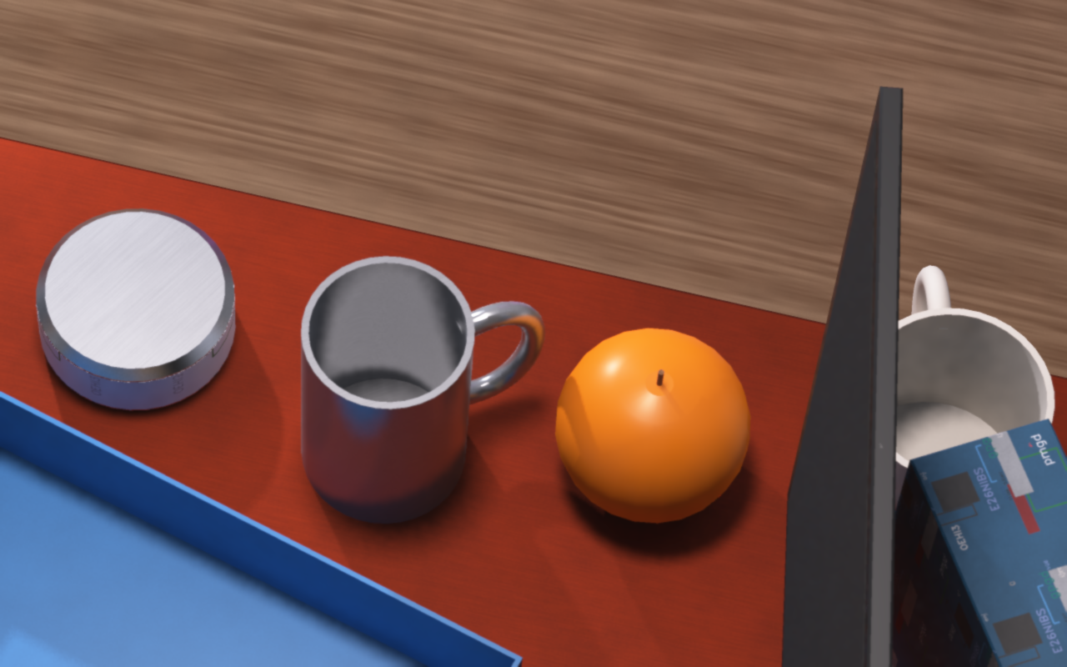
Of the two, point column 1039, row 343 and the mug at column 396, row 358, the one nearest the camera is the mug at column 396, row 358.
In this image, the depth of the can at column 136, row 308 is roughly 1.80 m.
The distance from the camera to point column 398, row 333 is 1.79 m.
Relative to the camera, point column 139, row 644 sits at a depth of 1.76 m.
